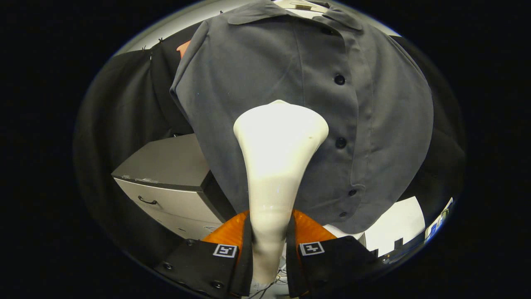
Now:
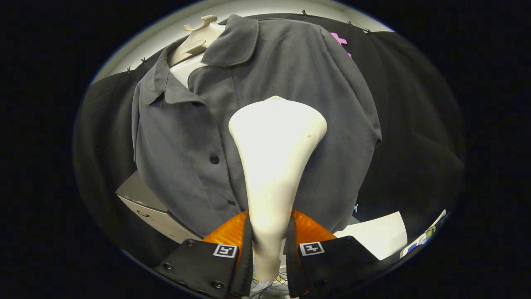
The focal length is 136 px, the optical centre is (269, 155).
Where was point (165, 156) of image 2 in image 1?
[253, 71]
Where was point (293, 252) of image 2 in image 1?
on the gripper
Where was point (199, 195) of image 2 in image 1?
hidden
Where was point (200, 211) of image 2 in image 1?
hidden
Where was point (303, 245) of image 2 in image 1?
on the gripper
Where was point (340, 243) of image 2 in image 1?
on the gripper
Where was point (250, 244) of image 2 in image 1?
on the gripper
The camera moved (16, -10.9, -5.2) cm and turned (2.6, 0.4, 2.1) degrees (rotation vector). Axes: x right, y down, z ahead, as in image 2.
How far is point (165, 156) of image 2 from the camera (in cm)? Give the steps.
Match in image 1: (253, 71)
Lens distortion: too large to triangulate
Depth ≈ 19.0 cm
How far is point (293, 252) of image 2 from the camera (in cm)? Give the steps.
Match in image 1: it moves with the camera, so can't triangulate
Depth ≈ 6.1 cm
